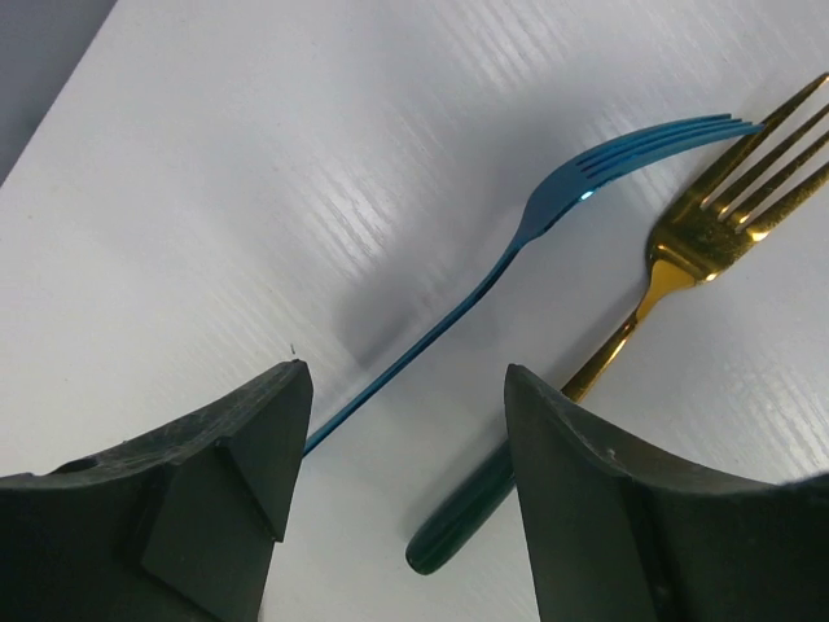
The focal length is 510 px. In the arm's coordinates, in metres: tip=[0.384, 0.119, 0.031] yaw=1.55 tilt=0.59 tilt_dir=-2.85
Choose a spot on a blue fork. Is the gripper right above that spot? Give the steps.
Blue fork: at (518, 246)
Going straight down, the gripper lands at: (417, 348)
Offset right in the picture ≈ 0.031 m
Offset up in the picture ≈ 0.038 m
Picture right, in the arm's axes = (cos(yaw), sin(yaw)) = (cos(1.55), sin(1.55)) = (0.021, 1.000)
Picture up, in the arm's axes = (-sin(yaw), cos(yaw)) = (-1.000, 0.021)
Move = offset right × picture right + offset up × picture up = 0.031 × (0.021, 1.000) + 0.038 × (-1.000, 0.021) = (-0.037, 0.032) m
Goal = tip + move = (0.384, 0.119) + (-0.037, 0.032) = (0.347, 0.151) m
Length of the move = √((-0.037)² + 0.032²) = 0.049 m
Lined up (within 0.02 m)? 0.049 ≥ 0.02, so no
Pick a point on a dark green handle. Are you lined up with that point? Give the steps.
Dark green handle: at (465, 517)
Going straight down, the gripper lands at: (417, 348)
Offset right in the picture ≈ 0.018 m
Offset up in the picture ≈ -0.062 m
Picture right, in the arm's axes = (cos(yaw), sin(yaw)) = (cos(1.55), sin(1.55)) = (0.021, 1.000)
Picture up, in the arm's axes = (-sin(yaw), cos(yaw)) = (-1.000, 0.021)
Move = offset right × picture right + offset up × picture up = 0.018 × (0.021, 1.000) + (-0.062) × (-1.000, 0.021) = (0.062, 0.017) m
Goal = tip + move = (0.384, 0.119) + (0.062, 0.017) = (0.446, 0.136) m
Length of the move = √(0.062² + 0.017²) = 0.064 m
Lined up (within 0.02 m)? 0.064 ≥ 0.02, so no
